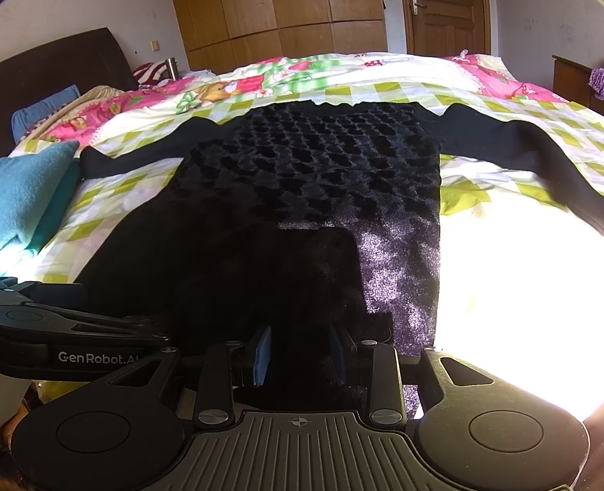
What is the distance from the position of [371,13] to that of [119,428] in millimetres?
2553

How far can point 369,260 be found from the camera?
0.205m

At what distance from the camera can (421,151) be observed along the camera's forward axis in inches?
12.84

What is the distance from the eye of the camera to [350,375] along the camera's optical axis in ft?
0.293

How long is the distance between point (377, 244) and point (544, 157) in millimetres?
272

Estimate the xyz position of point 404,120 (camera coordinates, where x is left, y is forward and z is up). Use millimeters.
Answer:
(-150, 393, 186)

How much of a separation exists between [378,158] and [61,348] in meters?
0.352

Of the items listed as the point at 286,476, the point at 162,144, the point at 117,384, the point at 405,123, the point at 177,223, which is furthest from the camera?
the point at 162,144

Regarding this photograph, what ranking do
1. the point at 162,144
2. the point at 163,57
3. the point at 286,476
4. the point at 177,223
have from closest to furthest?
1. the point at 286,476
2. the point at 177,223
3. the point at 162,144
4. the point at 163,57

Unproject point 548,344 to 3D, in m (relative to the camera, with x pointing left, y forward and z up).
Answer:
(-0.160, 0.134, -0.062)

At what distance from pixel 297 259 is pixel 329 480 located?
0.171 m

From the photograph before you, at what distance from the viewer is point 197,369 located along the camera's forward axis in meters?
0.080

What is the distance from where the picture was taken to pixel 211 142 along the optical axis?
0.426 meters

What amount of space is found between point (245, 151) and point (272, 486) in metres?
0.401

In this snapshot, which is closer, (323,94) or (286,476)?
(286,476)

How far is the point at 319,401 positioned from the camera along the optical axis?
14.3cm

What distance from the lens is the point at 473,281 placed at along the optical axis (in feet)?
0.604

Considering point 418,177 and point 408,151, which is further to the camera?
point 408,151

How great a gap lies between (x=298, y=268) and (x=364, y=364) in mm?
118

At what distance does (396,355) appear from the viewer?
85 mm

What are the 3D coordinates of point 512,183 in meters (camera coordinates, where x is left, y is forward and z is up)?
(-0.226, 0.255, 0.070)

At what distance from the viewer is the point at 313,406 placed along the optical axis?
0.143 m

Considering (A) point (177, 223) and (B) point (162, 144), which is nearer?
(A) point (177, 223)
